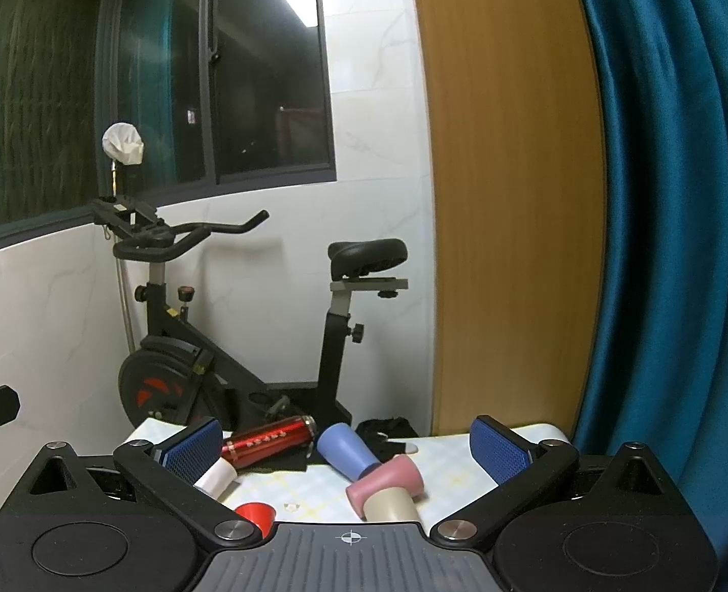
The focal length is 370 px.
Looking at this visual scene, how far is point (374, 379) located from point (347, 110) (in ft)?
3.08

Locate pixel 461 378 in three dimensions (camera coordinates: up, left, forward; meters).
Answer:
(-0.151, -0.182, 0.679)

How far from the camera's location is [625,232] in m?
0.55

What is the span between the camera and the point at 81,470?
2.37 inches

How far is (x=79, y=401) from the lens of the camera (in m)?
1.03

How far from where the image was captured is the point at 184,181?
136.3 cm

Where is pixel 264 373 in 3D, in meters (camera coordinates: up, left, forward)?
(-0.292, 0.379, 1.389)

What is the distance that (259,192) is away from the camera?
4.046ft

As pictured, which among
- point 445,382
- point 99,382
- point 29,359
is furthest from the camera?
point 99,382

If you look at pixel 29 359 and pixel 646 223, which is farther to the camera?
pixel 29 359

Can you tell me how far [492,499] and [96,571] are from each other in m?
0.07

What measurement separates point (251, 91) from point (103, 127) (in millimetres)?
720

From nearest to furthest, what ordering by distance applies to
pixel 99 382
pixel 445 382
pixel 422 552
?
pixel 422 552 → pixel 445 382 → pixel 99 382

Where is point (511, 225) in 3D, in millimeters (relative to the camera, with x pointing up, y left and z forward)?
(120, -246, 594)

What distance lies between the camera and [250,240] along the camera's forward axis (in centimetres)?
127.7

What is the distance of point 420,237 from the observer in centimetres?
122.9

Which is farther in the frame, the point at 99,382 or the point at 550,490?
the point at 99,382

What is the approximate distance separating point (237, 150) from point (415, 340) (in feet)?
3.17

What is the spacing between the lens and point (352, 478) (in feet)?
1.84

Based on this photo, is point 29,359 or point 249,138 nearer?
point 29,359

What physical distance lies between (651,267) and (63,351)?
5.258 ft

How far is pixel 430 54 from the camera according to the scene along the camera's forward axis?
52.5 cm

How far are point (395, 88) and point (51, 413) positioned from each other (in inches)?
60.72
